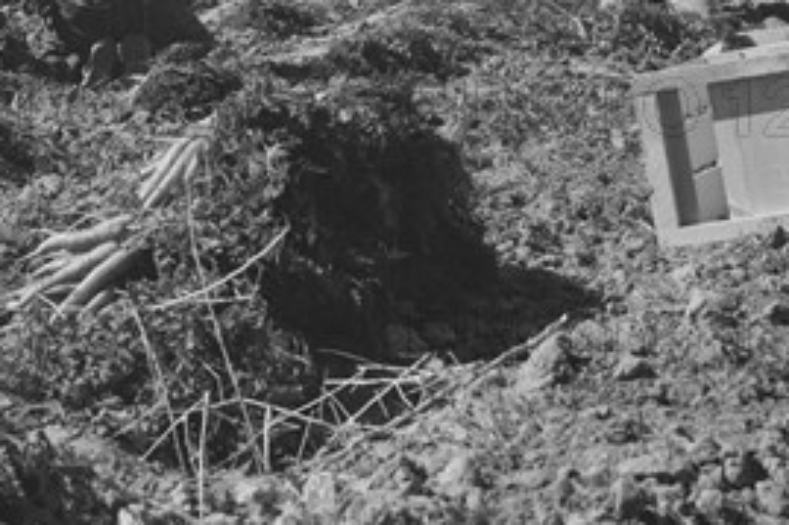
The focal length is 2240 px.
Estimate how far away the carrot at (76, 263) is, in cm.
600.4
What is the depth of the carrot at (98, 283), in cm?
588.7
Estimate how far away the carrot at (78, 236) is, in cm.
610.9
